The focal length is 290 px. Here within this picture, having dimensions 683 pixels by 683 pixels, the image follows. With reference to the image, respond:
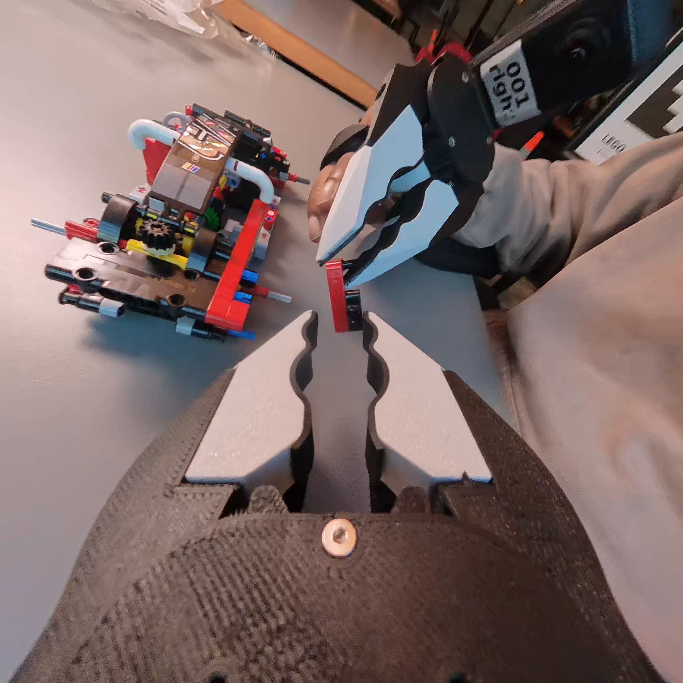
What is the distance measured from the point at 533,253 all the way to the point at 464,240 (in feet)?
0.32

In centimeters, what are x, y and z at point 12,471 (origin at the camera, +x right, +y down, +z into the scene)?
(-12.4, 4.9, 10.8)

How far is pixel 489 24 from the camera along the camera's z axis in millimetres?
3644

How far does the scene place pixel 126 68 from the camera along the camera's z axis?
0.29 meters

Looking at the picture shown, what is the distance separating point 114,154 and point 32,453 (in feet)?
0.72

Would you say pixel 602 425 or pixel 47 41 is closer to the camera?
pixel 602 425

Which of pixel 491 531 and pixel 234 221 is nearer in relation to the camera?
pixel 491 531

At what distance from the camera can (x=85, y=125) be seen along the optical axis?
22.0 centimetres

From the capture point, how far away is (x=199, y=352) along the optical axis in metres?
0.16

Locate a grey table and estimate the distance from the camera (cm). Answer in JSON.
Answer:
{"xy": [92, 425], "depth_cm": 12.5}

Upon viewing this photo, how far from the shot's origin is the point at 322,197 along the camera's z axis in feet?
0.54

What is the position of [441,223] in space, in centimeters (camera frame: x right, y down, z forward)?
(6.4, -7.5, 18.2)

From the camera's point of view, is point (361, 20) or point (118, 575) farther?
point (361, 20)

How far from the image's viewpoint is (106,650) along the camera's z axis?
0.126 ft

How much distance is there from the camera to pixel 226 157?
15.5cm

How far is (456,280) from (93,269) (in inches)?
12.74

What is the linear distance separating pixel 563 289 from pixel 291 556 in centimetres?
30.6

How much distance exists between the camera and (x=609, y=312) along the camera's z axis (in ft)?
0.72
